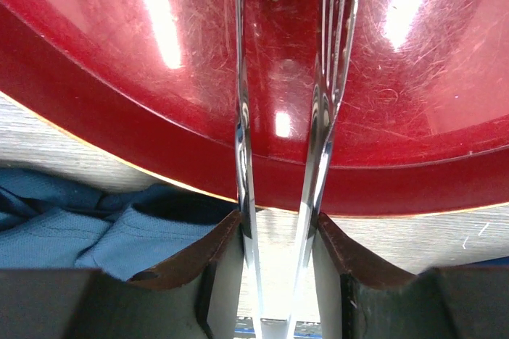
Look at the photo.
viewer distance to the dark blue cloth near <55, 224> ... 7.0in
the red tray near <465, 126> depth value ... 5.4in
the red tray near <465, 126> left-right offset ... 3.3in right
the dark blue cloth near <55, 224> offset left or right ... 5.0in left
